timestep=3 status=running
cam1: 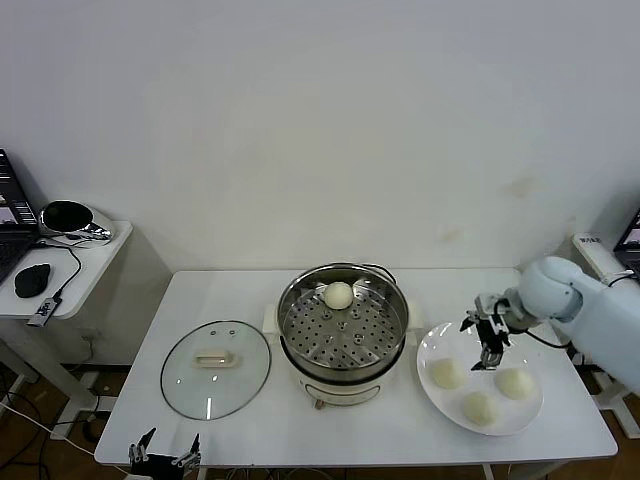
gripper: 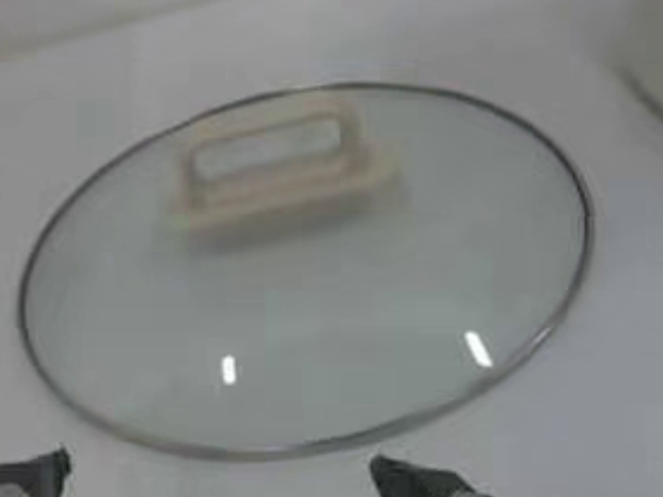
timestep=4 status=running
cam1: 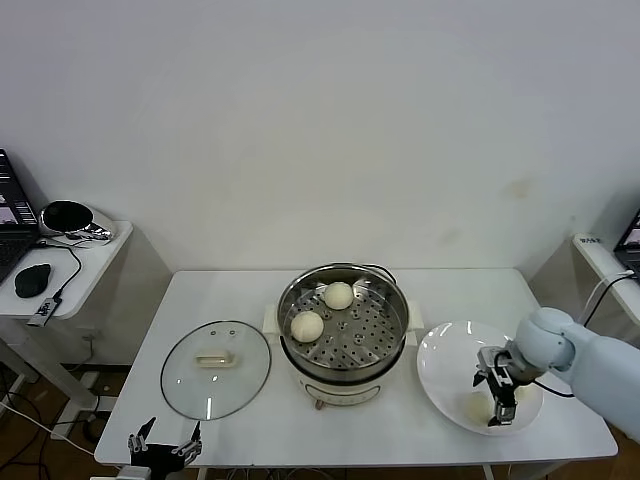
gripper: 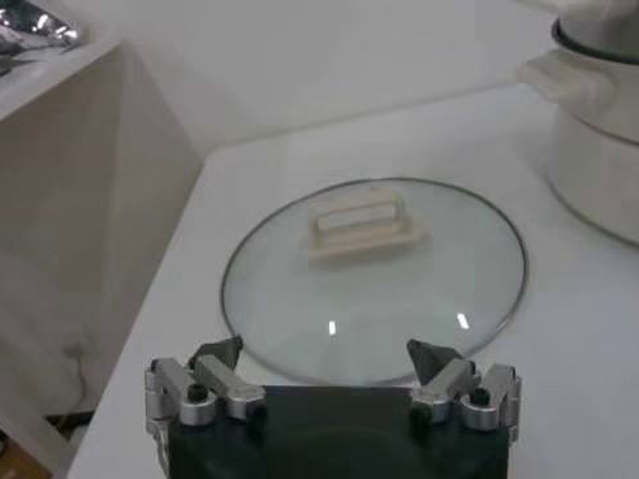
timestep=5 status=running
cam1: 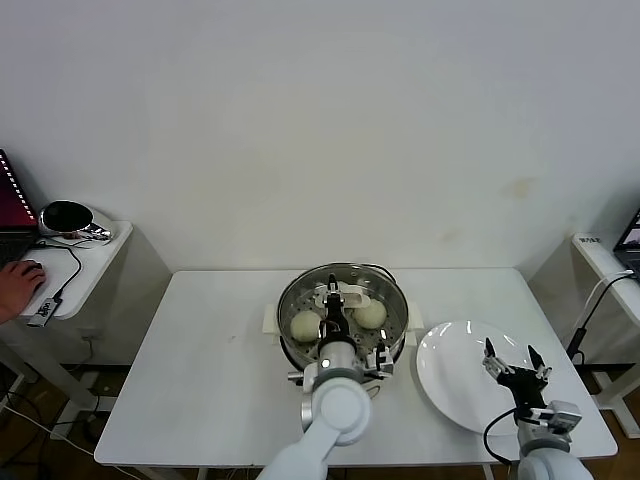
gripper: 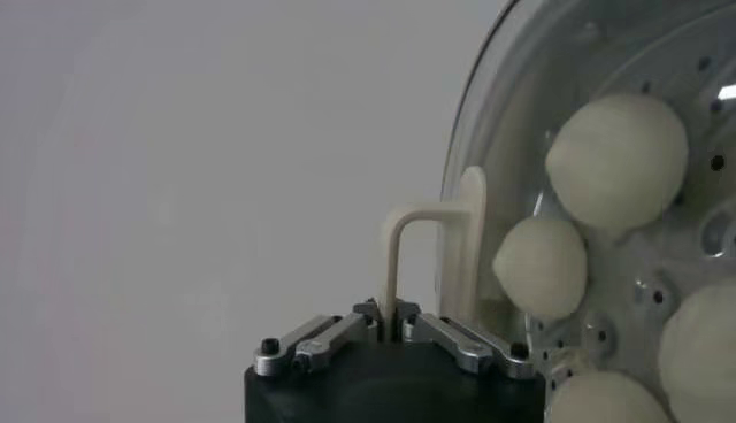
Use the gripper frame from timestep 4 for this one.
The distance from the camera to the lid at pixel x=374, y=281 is 38.3 cm.
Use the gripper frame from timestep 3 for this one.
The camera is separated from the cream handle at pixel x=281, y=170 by 38.4 cm.
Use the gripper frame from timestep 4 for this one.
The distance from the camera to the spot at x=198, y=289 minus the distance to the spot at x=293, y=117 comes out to -25.8 cm.
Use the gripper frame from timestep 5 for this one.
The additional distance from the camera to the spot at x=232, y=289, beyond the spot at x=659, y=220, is 29.8 cm.
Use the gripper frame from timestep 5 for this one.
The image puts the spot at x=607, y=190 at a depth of 20.4 cm.
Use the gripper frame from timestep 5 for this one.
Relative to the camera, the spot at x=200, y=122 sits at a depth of 46.8 cm.
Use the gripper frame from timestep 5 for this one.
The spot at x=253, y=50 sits 46.2 cm from the camera.
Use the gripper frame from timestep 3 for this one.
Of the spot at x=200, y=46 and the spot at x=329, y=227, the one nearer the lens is the spot at x=329, y=227.
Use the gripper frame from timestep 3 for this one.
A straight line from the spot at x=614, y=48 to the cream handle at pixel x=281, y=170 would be 22.6 cm long.
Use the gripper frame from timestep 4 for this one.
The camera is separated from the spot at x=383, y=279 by 38.3 cm.
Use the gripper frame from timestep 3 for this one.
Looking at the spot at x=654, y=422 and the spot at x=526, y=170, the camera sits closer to the spot at x=654, y=422.
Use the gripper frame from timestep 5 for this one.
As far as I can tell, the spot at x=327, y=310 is 52.2 cm from the camera.
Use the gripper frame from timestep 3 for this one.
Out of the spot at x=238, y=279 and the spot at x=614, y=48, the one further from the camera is the spot at x=614, y=48.
